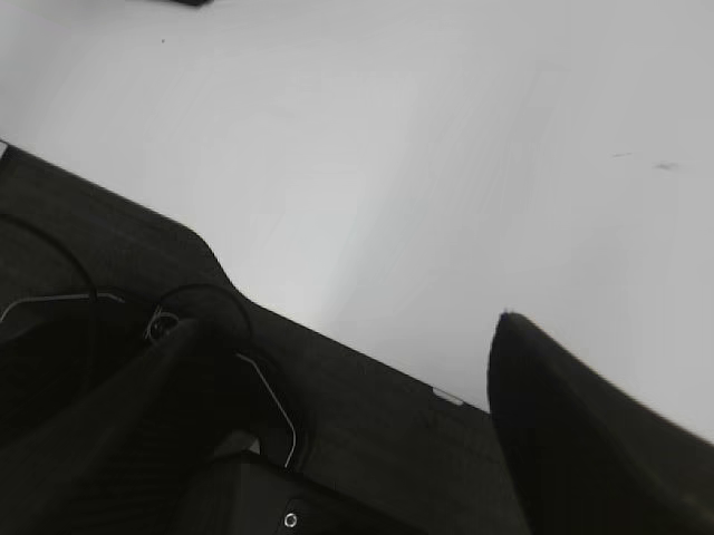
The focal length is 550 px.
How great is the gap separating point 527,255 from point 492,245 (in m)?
0.022

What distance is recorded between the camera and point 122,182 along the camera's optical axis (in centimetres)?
35.9

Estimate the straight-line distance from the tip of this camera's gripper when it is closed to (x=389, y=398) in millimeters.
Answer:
1052

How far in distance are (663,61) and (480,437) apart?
0.916m

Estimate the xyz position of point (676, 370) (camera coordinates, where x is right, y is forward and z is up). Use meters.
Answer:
(0.194, 0.338, -0.076)

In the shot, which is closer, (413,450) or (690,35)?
(690,35)

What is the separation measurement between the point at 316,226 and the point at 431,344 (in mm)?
105

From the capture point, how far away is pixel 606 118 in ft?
1.153

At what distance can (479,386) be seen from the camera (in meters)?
0.340

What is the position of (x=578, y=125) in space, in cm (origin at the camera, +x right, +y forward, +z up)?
(14.0, 35.2, 7.8)

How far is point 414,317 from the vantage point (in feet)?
1.134

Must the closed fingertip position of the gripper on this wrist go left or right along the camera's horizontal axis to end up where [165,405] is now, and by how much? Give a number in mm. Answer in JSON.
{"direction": "left", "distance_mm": 32}

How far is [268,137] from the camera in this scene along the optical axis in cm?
35.9

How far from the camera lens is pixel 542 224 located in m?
0.348

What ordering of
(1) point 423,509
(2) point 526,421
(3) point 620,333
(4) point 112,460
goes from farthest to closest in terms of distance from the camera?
(1) point 423,509 > (3) point 620,333 > (2) point 526,421 > (4) point 112,460

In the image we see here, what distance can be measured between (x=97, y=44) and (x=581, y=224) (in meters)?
0.336

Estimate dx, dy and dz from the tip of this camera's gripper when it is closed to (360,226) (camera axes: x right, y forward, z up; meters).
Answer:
(0.002, 0.231, 0.039)

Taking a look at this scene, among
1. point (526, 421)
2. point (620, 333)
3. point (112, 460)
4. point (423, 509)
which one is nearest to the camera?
point (112, 460)

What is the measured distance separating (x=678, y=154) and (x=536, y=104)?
9.4 cm

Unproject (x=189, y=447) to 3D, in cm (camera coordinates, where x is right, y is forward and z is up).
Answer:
(-3.2, 10.5, -3.8)

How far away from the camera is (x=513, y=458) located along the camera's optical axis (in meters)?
0.109

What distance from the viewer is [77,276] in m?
1.180

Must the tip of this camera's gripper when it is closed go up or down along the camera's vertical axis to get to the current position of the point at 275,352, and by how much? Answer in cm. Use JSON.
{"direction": "down", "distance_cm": 19.6}

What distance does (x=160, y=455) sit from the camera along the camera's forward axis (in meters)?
0.091

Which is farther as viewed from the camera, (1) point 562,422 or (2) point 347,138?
(2) point 347,138

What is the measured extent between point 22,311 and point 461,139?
44.38 inches

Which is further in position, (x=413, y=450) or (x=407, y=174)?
(x=413, y=450)
